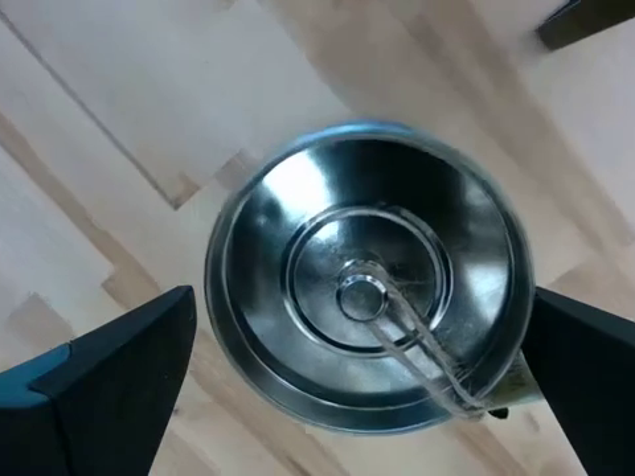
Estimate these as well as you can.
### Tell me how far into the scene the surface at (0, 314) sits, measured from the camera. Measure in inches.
~8.8 in

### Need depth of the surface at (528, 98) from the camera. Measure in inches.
~6.5 in

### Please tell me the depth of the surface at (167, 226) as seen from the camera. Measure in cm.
~19.9 cm

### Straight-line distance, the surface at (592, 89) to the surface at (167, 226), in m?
~0.185 m

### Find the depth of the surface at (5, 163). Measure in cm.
~20.1 cm

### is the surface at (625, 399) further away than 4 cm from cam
yes

